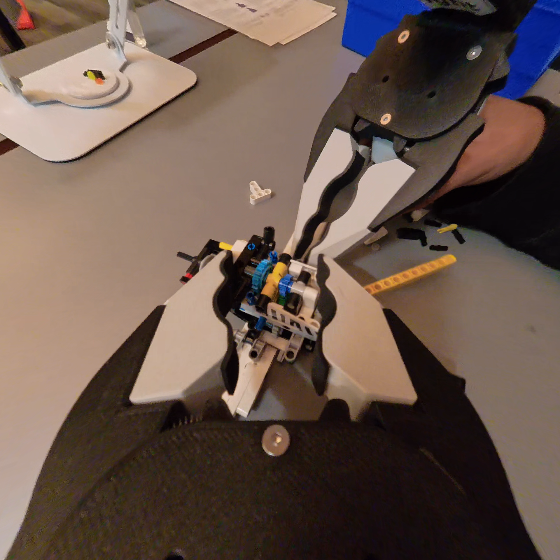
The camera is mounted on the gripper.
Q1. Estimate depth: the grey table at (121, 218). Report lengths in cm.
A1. 22.2 cm

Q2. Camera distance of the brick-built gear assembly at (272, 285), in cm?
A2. 14.1 cm

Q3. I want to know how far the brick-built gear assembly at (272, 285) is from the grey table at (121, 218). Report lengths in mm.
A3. 178 mm

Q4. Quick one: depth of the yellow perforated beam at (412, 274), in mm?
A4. 201 mm

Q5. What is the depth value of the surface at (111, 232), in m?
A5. 0.215 m

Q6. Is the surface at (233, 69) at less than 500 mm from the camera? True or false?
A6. True

